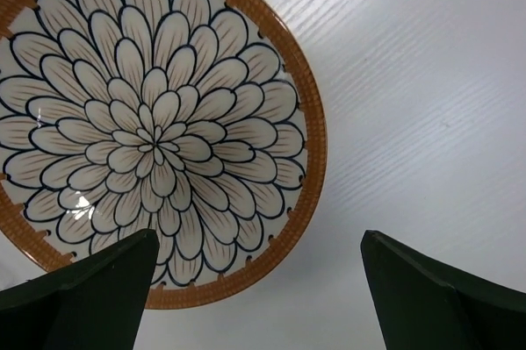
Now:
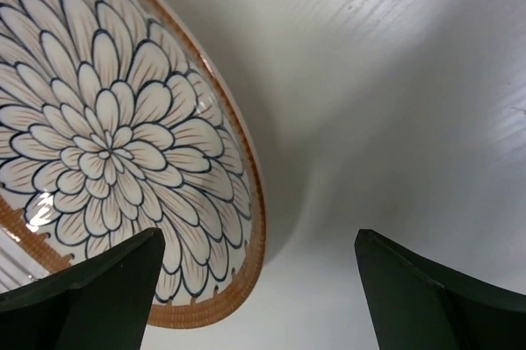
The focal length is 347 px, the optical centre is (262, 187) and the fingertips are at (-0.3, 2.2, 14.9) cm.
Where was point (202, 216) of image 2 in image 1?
[233, 201]
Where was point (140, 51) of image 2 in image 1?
[220, 64]
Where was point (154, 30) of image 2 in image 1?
[250, 50]
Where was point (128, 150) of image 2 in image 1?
[176, 143]
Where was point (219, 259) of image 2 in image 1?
[251, 234]
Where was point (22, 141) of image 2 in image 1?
[44, 134]
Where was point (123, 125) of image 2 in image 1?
[178, 121]
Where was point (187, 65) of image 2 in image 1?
[272, 76]
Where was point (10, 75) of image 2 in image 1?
[64, 69]
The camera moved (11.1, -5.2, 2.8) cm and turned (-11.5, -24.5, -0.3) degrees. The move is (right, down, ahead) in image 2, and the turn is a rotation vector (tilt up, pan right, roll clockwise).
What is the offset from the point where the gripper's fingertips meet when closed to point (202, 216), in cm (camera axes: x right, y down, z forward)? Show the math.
Same point in image 1: (233, 201)
Lens distortion: small
With the camera's turn undone = (233, 201) rotated by (11.5, 24.5, 0.3) degrees = (388, 129)
Parallax in x = 388 - 202 = 186 px
Pixels from centre = 388 - 262 = 126 px
Depth = (focal length * move right - pixels from centre * move ahead) / parallax = (347 * 11.1 - 126 * 2.8) / 186 = (3851.7 - 352.8) / 186 = 3498.9 / 186 = 18.8 cm
Right of the camera = (x - centre x) * depth / focal length = (202 - 262) * 18.8 / 347 = -3.3 cm
Down from the camera = (y - centre y) * depth / focal length = (216 - 187) * 18.8 / 347 = 1.6 cm
From the fingertips = (right, down, depth) - fingertips = (-3.3, 1.6, 18.8) - (-0.3, 2.2, 14.9) = (-3.0, -0.6, 3.9) cm
Between the fingers? no
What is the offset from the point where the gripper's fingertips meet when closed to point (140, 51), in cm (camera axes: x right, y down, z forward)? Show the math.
Same point in image 1: (220, 64)
Lens distortion: small
With the camera's turn undone = (220, 64) rotated by (11.5, 24.5, 0.3) degrees = (377, -30)
Parallax in x = 377 - 140 = 237 px
Pixels from centre = 377 - 262 = 115 px
Depth = (focal length * move right - pixels from centre * move ahead) / parallax = (347 * 11.1 - 115 * 2.8) / 237 = (3851.7 - 322) / 237 = 3529.7 / 237 = 14.9 cm
Right of the camera = (x - centre x) * depth / focal length = (140 - 262) * 14.9 / 347 = -5.2 cm
Down from the camera = (y - centre y) * depth / focal length = (51 - 187) * 14.9 / 347 = -5.8 cm
From the fingertips = (right, down, depth) - fingertips = (-5.2, -5.8, 14.9) - (-0.3, 2.2, 14.9) = (-4.9, -8.0, 0.0) cm
Between the fingers? no
